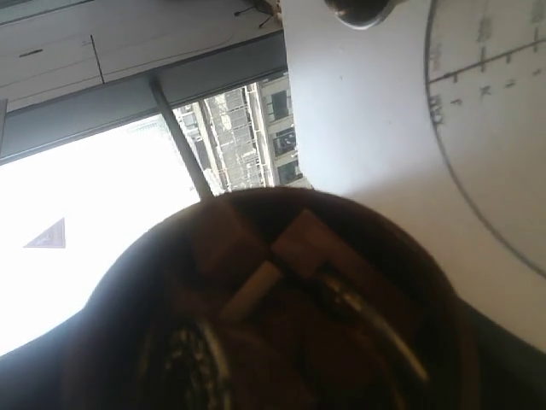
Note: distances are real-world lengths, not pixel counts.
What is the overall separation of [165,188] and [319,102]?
1.65 m

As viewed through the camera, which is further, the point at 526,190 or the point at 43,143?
the point at 43,143

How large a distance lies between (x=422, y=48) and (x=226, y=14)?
216.2cm

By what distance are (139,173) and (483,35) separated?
6.362ft

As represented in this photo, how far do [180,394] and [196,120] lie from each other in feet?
8.72

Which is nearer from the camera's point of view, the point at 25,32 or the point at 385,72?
the point at 385,72

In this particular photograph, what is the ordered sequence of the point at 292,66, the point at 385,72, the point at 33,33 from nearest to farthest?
the point at 385,72
the point at 292,66
the point at 33,33

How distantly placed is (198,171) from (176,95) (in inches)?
29.66

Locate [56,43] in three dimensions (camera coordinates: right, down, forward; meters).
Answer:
(-1.104, -0.729, 2.176)

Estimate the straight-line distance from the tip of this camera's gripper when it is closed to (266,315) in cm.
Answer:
2.9

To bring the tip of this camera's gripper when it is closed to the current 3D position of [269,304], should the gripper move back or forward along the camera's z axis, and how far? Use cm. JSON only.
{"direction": "back", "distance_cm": 2.5}

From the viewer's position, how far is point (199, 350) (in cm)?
7.8

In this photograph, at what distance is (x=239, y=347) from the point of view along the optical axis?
78mm

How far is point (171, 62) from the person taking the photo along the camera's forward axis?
202.0 centimetres

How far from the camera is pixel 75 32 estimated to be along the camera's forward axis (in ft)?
7.33

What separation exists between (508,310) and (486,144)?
156 millimetres

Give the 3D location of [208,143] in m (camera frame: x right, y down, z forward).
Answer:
(-0.414, -0.282, 2.739)

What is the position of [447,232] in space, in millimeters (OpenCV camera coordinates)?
(170, 45, 410)

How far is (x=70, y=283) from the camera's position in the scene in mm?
1705

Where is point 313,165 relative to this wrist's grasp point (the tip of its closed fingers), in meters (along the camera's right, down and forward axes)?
(0.065, -0.066, 0.556)

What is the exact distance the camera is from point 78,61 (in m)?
2.07

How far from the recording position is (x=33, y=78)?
1.99 meters

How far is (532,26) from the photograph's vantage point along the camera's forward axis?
0.23 metres

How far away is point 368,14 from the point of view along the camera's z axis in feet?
0.58

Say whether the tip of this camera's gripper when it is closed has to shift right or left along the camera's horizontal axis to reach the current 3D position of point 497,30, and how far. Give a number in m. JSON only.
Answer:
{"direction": "right", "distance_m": 0.134}

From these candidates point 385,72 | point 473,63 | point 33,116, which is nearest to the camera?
point 473,63

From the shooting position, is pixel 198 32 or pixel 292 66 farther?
pixel 198 32
